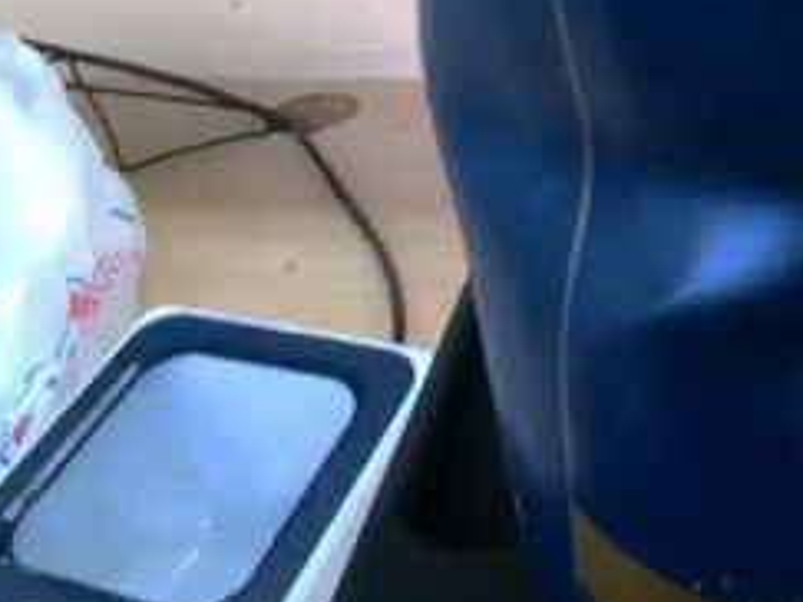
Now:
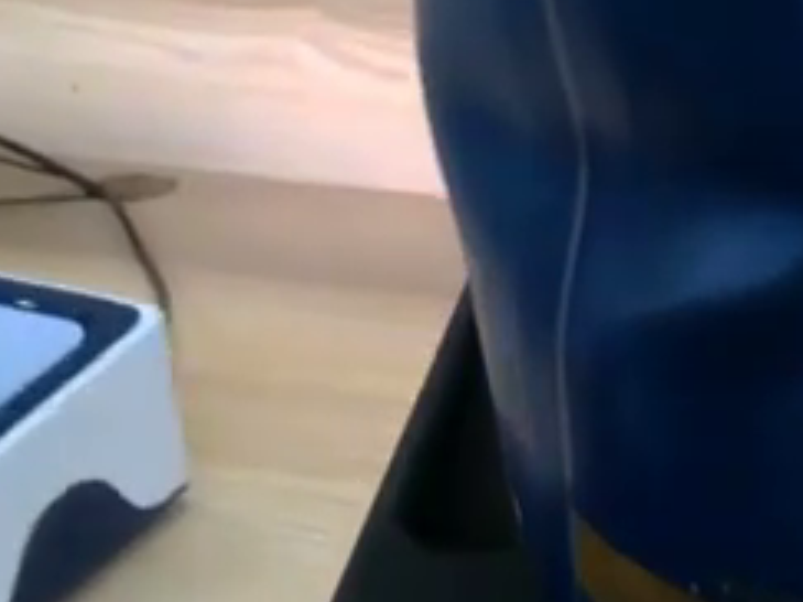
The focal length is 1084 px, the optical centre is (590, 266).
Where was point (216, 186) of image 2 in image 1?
[404, 101]
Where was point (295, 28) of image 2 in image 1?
out of view
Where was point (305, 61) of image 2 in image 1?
out of view
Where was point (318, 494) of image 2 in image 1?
hidden
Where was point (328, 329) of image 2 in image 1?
hidden
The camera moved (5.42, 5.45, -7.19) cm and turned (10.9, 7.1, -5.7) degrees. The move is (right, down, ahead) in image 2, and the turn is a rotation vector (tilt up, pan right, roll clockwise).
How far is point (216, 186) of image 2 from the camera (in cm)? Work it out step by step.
In image 1: (404, 101)
Lens distortion: small
With the camera's turn undone = (404, 101) rotated by (-10.9, -7.1, 5.7) degrees = (273, 282)
Disparity in y = 282 - 186 = 96 px
Pixels from centre = 282 - 266 = 16 px
Depth = (focal length × move down - pixels from centre × move ahead) / disparity = (1084 × 5.45 - 16 × (-7.19)) / 96 = (5907.8 - (-115.04)) / 96 = 6022.84 / 96 = 62.7 cm
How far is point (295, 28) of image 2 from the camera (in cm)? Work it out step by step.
In image 1: out of view, so can't triangulate
Depth by eye ≈ 60.4 cm
